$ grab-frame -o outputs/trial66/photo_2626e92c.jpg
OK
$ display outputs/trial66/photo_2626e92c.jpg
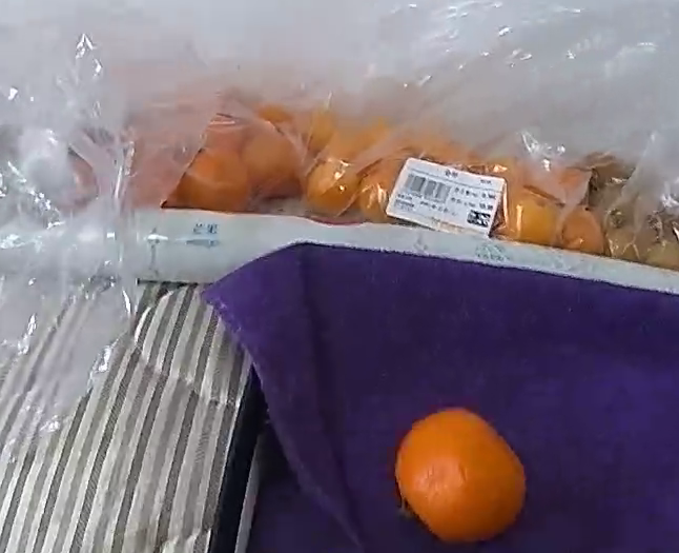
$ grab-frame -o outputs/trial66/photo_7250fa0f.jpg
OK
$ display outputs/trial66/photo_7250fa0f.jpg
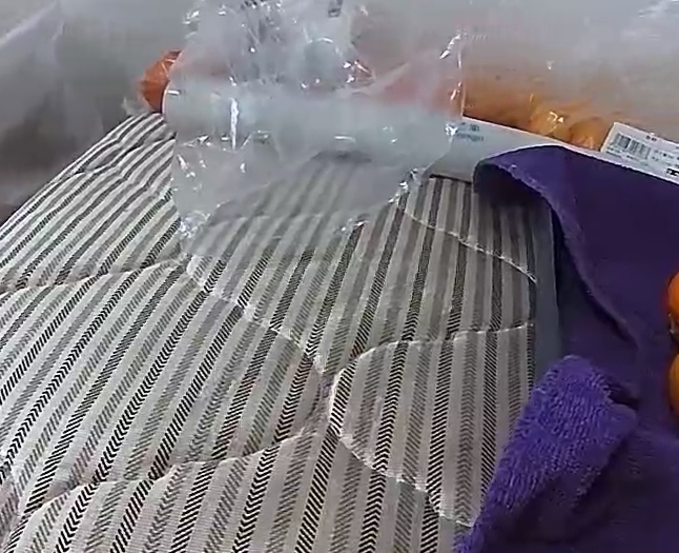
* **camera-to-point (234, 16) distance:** 299 mm
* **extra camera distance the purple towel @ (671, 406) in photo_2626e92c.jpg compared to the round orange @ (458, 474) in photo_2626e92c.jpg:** 68 mm
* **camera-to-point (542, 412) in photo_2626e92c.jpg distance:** 248 mm
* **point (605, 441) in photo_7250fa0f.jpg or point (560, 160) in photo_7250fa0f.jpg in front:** Point (605, 441) in photo_7250fa0f.jpg
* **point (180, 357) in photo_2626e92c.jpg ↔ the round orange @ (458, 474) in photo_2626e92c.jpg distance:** 142 mm
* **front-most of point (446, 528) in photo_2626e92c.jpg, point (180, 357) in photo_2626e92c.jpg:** Point (446, 528) in photo_2626e92c.jpg
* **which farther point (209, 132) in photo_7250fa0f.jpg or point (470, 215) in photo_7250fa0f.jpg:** Point (470, 215) in photo_7250fa0f.jpg
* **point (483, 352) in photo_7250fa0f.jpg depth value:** 225 mm
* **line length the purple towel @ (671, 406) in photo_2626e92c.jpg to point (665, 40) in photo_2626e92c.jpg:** 232 mm
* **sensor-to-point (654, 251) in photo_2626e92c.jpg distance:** 319 mm
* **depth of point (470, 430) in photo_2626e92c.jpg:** 191 mm
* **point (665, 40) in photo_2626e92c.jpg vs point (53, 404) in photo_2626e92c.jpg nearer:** Point (53, 404) in photo_2626e92c.jpg
